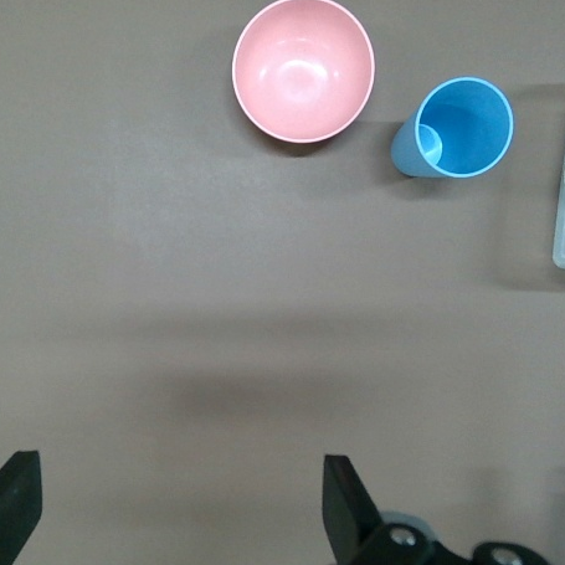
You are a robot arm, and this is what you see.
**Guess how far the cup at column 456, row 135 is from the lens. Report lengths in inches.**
18.8 inches

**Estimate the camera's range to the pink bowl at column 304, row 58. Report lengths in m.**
0.488 meters

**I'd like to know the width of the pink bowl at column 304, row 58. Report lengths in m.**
0.132 meters

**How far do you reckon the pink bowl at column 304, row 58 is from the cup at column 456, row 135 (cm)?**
17.1 centimeters

